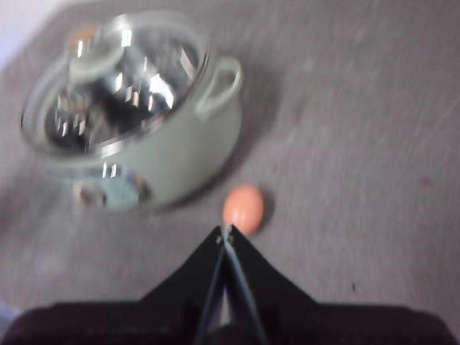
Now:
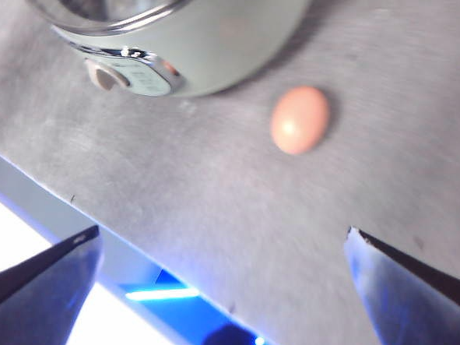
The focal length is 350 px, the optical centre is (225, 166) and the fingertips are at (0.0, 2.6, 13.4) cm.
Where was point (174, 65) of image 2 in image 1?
[143, 177]
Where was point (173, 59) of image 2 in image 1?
[143, 172]
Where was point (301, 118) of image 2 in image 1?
[246, 208]
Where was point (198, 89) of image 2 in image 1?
[162, 198]
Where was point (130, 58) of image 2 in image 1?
[108, 178]
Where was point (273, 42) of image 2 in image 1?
[215, 159]
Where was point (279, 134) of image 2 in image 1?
[231, 221]
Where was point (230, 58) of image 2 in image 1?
[185, 170]
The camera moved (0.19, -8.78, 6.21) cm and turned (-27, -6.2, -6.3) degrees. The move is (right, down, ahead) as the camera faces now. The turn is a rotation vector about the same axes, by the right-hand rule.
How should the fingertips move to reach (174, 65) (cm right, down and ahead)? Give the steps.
Same point in image 1: (143, 177)
Lens distortion: small
Without the rotation = (143, 177) rotated by (27, 6.2, 6.3) degrees = (185, -5)
Disparity in y = -5 − 65 = -70 px
Pixels from centre = -5 − 166 = -171 px
Depth = (focal length × move down − pixels from centre × move ahead) ÷ disparity = (350 × (-8.78) − (-171) × 6.21) ÷ (-70) = (-3073 − (-1061.91)) ÷ (-70) = -2011.09 ÷ (-70) = 28.7 cm
Right of the camera = (x − centre x) × depth ÷ focal length = (174 − 225) × 28.7 ÷ 350 = -4.2 cm
Down from the camera = (y − centre y) × depth ÷ focal length = (65 − 166) × 28.7 ÷ 350 = -8.3 cm
From the fingertips = (right, down, depth) − fingertips = (-4.2, -8.3, 28.7) − (0.0, 2.6, 13.4) = (-4.2, -10.9, 15.3) cm
Between the fingers? no
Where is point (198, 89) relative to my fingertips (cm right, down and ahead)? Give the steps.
Same point in image 1: (162, 198)
Lens distortion: small
Without the rotation = (162, 198) rotated by (27, 6.2, 6.3) degrees = (204, 21)
Disparity in y = 21 − 89 = -68 px
Pixels from centre = 21 − 166 = -145 px
Depth = (focal length × move down − pixels from centre × move ahead) ÷ disparity = (350 × (-8.78) − (-145) × 6.21) ÷ (-68) = (-3073 − (-900.45)) ÷ (-68) = -2172.55 ÷ (-68) = 31.9 cm
Right of the camera = (x − centre x) × depth ÷ focal length = (198 − 225) × 31.9 ÷ 350 = -2.5 cm
Down from the camera = (y − centre y) × depth ÷ focal length = (89 − 166) × 31.9 ÷ 350 = -7.0 cm
From the fingertips = (right, down, depth) − fingertips = (-2.5, -7.0, 31.9) − (0.0, 2.6, 13.4) = (-2.5, -9.6, 18.5) cm
Between the fingers? no
